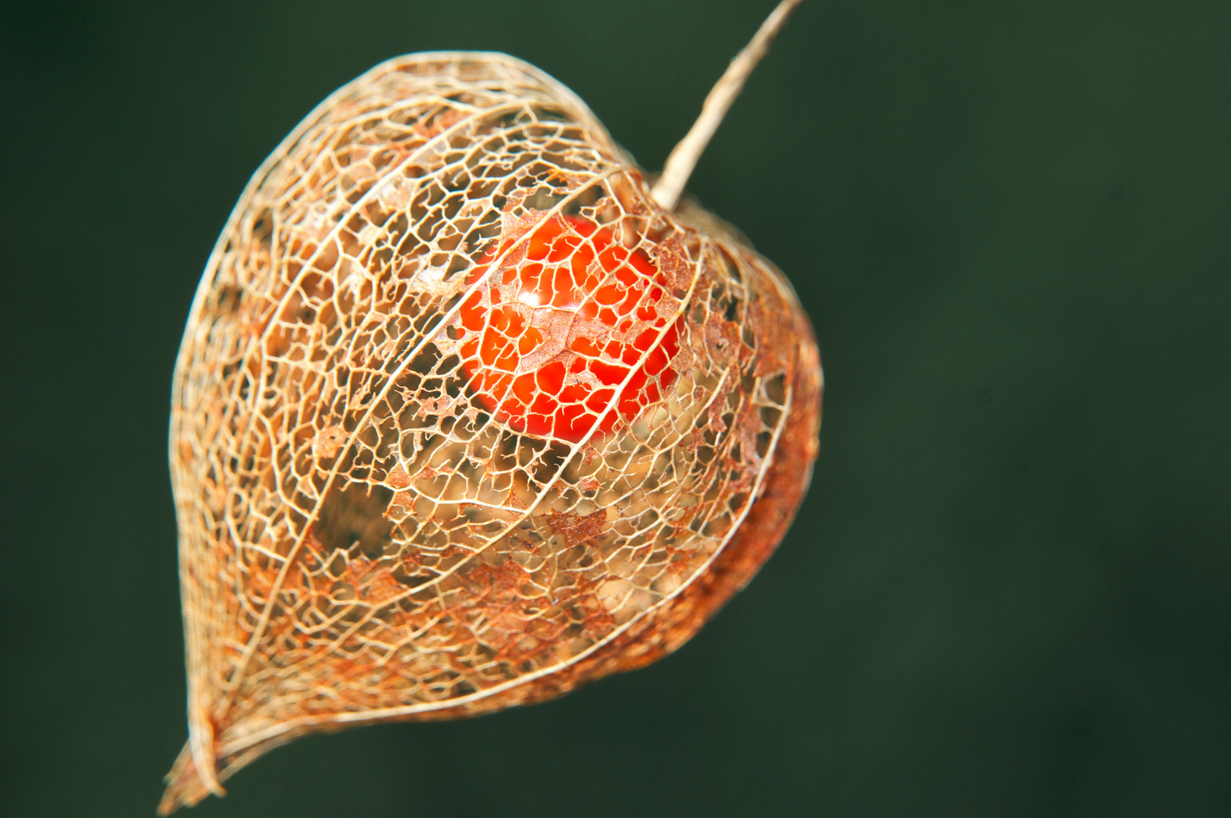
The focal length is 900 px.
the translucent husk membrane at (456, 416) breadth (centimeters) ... 3.9
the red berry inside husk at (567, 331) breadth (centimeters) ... 1.3
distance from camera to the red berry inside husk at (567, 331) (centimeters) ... 5.2
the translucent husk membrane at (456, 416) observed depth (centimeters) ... 5.3
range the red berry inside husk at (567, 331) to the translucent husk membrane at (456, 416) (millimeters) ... 8
